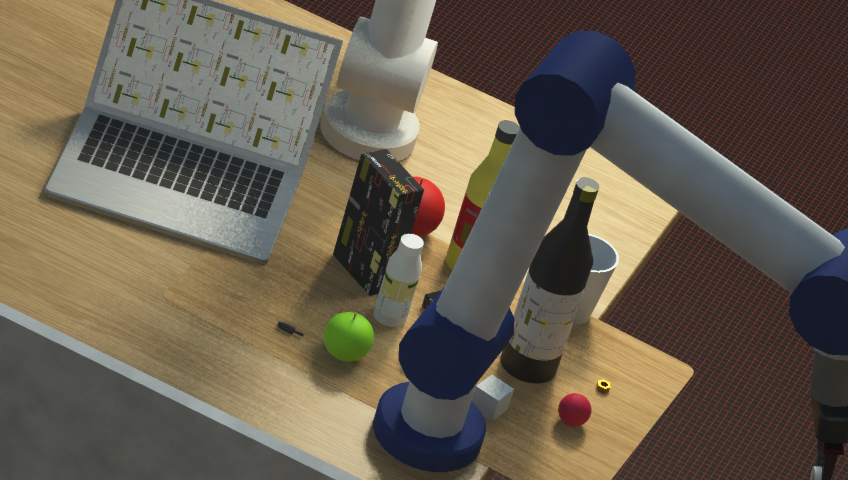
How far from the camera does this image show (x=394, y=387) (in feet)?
15.513

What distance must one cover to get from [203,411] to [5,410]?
26.7cm

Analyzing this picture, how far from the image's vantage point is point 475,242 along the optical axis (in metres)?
4.501

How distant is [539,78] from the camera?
4314mm

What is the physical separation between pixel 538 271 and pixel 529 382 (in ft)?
0.563

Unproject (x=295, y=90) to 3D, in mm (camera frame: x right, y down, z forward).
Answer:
(-174, -202, 5058)

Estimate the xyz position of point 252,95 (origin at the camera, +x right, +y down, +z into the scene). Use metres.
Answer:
(-0.232, -0.195, 5.063)

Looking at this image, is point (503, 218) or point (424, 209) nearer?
point (503, 218)

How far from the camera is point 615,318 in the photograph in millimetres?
6375

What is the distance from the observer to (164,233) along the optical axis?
16.130 ft

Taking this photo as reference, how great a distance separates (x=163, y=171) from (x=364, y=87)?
1.002 feet

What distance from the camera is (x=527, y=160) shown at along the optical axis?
4.400 m

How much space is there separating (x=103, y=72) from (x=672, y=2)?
2.325 meters

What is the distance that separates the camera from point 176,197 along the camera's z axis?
16.298 feet

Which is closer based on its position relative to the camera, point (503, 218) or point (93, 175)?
point (503, 218)

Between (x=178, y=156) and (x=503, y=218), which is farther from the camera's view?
(x=178, y=156)

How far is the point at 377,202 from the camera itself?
15.944 ft

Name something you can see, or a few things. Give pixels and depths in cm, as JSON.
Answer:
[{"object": "cube", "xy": [492, 397], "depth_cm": 475.9}, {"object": "ball", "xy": [574, 409], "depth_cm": 477.9}]
